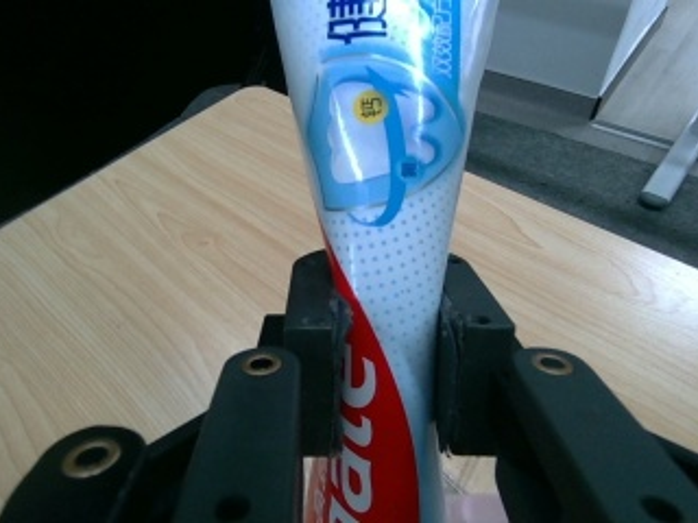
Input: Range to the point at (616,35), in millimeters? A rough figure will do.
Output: about 1314 mm
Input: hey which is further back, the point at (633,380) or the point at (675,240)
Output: the point at (675,240)
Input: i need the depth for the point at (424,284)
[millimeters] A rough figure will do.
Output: about 80 mm
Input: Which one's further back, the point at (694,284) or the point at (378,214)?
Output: the point at (694,284)
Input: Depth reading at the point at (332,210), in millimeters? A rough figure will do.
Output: about 80 mm
